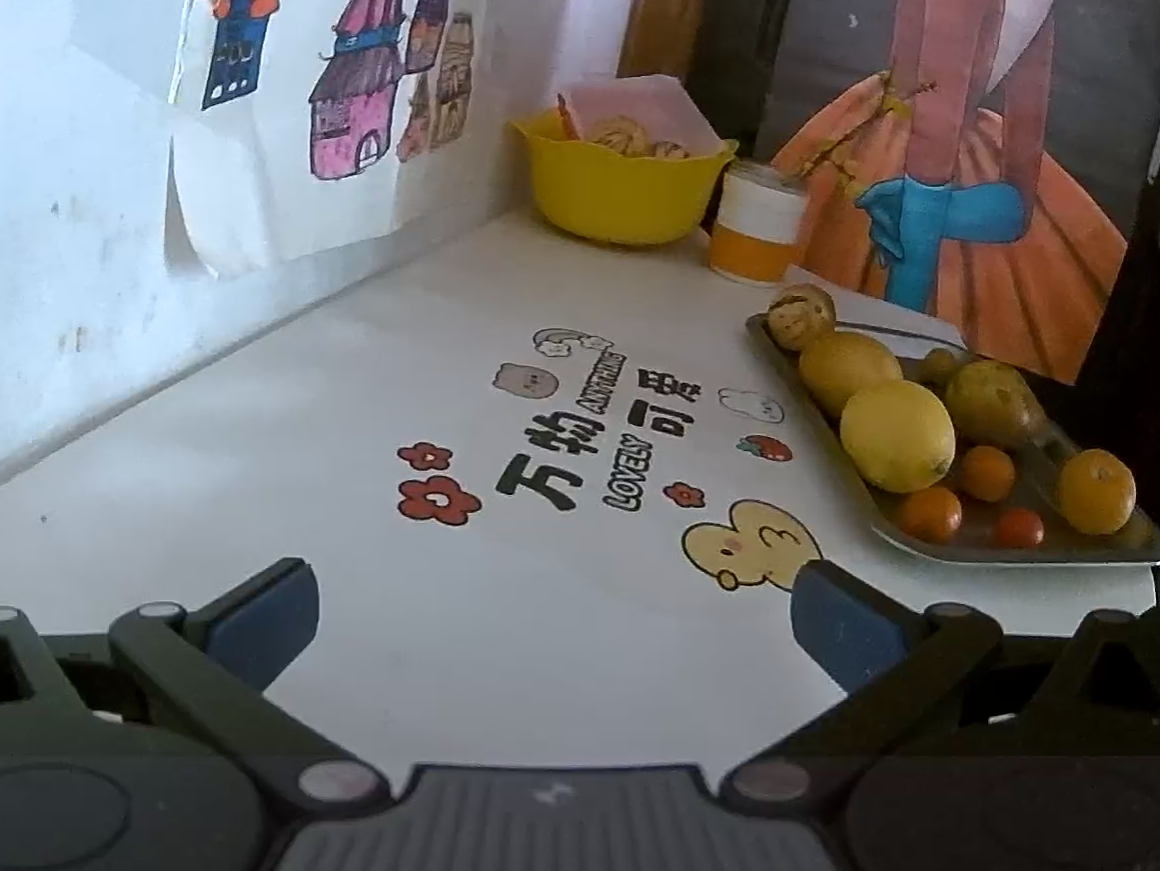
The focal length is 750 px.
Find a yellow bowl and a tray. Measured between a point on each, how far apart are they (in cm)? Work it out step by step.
Yellow bowl: pixel (589, 190), depth ≈ 62.5 cm
Tray: pixel (1139, 542), depth ≈ 29.9 cm
Offset in the image plane ≈ 37.8 cm
Depth offset = 62.5 − 29.9 = 32.6 cm
Straight-line distance = √(offset in the image plane² + depth offset²) = √(37.8² + 32.6²) = 49.9 cm
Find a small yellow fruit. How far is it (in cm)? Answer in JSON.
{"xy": [895, 425], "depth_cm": 32.5}
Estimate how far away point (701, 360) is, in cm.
46.0
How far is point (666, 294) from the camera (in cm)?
57.6
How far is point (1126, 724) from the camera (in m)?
0.05
